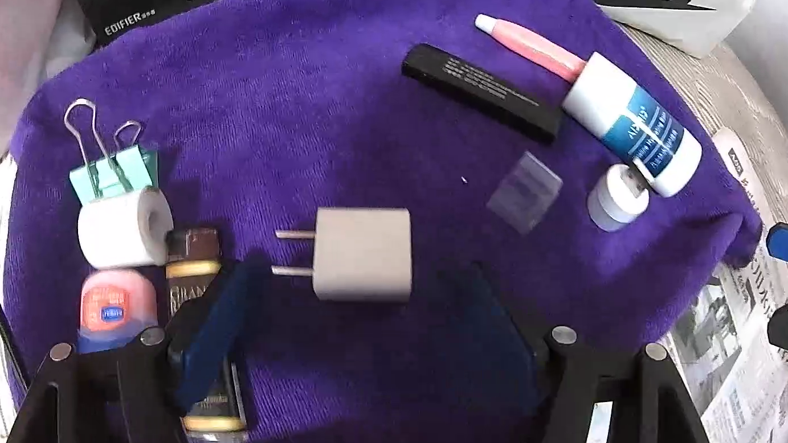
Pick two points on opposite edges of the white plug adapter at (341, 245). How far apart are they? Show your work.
Actual size ≈ 2.8 cm
Edge pixels: (341, 301), (342, 208)
Apparent size = √((342 - 341)² + (301 - 208)²) = 93 px
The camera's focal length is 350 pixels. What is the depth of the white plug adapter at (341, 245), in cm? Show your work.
Depth = focal length × actual size / apparent size = 350 × 2.8 / 93 = 10.5 cm
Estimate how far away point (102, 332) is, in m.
0.087
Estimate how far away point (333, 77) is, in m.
0.165
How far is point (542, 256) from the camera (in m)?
0.121
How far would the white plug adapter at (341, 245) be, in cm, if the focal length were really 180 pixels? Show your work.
Depth = focal length × actual size / apparent size = 180 × 2.8 / 93 = 5.4 cm
